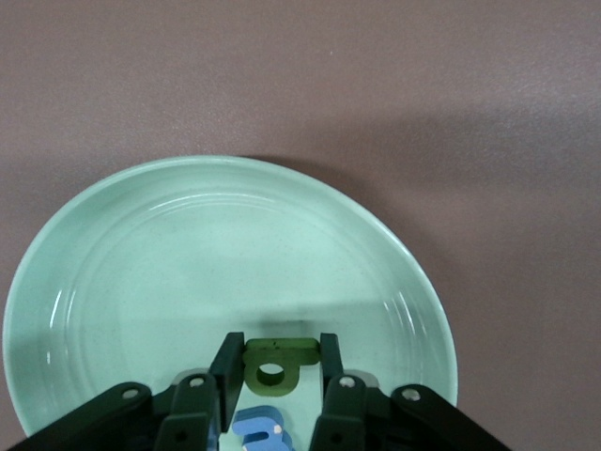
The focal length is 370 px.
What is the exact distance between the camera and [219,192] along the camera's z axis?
154mm

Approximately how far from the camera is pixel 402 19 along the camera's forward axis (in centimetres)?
14.3

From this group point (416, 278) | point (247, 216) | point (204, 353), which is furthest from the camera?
point (204, 353)

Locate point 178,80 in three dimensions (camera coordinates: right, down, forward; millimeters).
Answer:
(-54, -64, 156)

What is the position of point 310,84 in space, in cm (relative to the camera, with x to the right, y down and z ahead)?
(0.3, -6.1, 15.2)

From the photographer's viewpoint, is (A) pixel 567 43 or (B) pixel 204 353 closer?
(A) pixel 567 43

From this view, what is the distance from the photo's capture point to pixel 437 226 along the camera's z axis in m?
0.160

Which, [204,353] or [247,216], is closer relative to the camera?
[247,216]

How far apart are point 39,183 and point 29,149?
1.6 cm

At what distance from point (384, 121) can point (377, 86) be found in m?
0.014

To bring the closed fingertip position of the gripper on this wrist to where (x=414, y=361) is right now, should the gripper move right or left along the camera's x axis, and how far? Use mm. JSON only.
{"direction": "right", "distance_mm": 59}

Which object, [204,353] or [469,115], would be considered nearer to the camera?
[469,115]

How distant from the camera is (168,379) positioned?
0.605ft

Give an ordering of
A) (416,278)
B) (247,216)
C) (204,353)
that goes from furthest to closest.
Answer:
1. (204,353)
2. (247,216)
3. (416,278)

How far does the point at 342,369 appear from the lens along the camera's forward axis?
12.8cm

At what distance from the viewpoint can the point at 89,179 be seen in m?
0.170

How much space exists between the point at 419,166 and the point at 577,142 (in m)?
0.064

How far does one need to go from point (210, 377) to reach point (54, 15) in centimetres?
16.3

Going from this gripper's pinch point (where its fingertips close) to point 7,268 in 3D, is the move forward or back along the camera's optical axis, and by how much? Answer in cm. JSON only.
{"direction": "forward", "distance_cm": 2.0}

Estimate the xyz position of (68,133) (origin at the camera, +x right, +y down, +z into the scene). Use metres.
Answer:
(-0.108, -0.044, 0.166)

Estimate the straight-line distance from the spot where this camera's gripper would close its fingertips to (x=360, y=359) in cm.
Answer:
3.8

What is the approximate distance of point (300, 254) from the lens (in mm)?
162

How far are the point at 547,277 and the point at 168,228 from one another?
172 millimetres

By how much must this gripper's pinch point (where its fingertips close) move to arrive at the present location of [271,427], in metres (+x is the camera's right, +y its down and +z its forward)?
(-0.005, 0.035, 0.013)

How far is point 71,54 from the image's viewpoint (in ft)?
0.517

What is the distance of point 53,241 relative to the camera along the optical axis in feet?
0.499

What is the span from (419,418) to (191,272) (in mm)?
115
